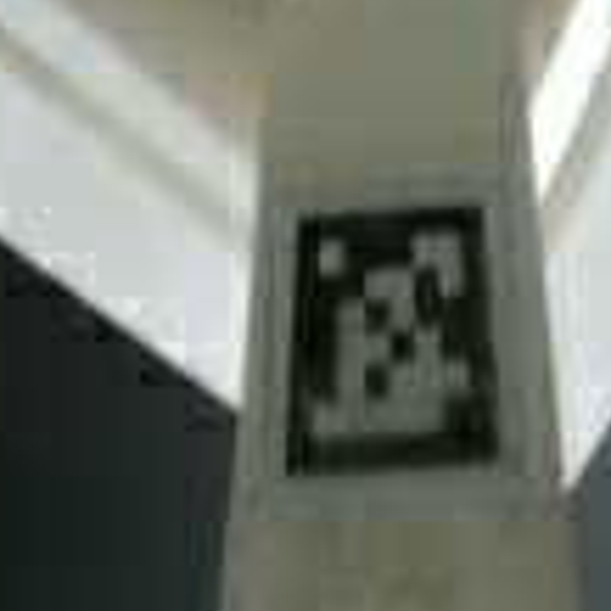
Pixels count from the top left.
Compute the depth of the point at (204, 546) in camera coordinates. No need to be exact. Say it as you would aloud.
twenty-three centimetres

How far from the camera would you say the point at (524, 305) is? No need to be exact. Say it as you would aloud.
nine centimetres

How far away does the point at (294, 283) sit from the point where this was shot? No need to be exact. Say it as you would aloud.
nine centimetres

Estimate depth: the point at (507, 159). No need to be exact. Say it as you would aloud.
ten centimetres

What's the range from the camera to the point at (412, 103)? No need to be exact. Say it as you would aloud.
ten centimetres

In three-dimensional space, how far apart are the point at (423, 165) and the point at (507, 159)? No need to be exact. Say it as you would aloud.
one centimetre

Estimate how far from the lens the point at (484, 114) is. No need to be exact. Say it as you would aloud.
ten centimetres

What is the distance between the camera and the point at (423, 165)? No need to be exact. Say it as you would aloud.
ten centimetres

